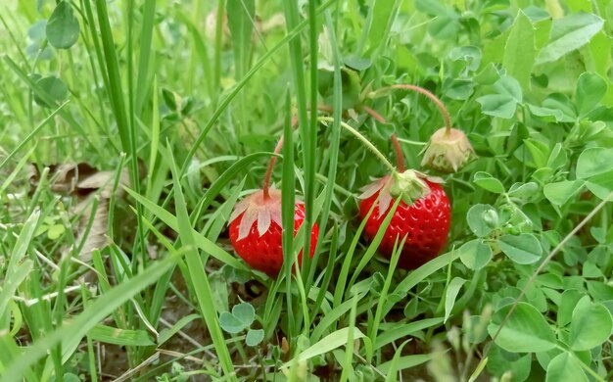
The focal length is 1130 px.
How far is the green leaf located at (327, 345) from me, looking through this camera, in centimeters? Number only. 30.3
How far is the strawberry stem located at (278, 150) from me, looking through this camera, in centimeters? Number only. 34.0
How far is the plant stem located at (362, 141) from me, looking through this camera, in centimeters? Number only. 33.1
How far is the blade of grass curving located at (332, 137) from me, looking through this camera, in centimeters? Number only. 31.0
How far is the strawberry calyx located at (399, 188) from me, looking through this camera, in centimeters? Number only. 32.9
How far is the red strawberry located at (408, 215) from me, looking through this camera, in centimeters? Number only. 34.0
